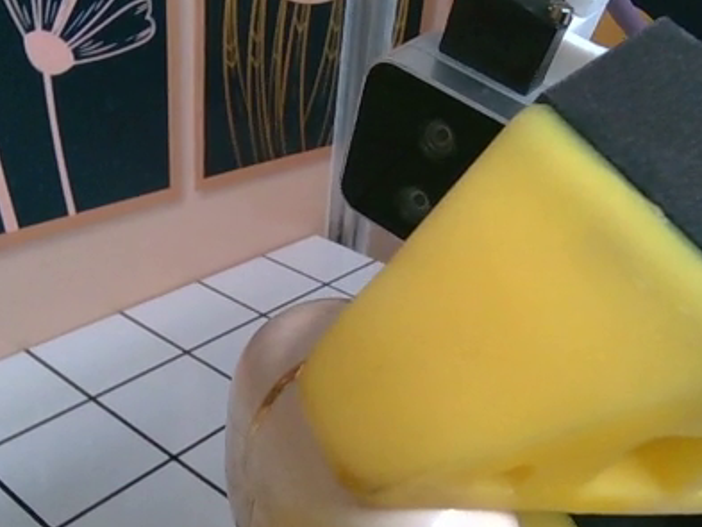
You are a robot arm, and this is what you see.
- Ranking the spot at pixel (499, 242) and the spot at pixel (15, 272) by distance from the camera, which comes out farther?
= spot at pixel (15, 272)
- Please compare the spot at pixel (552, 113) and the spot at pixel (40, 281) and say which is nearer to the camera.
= spot at pixel (552, 113)
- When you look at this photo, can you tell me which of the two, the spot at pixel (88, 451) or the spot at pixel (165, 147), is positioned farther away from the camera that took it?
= spot at pixel (165, 147)
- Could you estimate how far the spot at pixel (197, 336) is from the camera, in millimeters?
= 658
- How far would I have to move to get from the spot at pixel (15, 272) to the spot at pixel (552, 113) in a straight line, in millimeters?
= 590
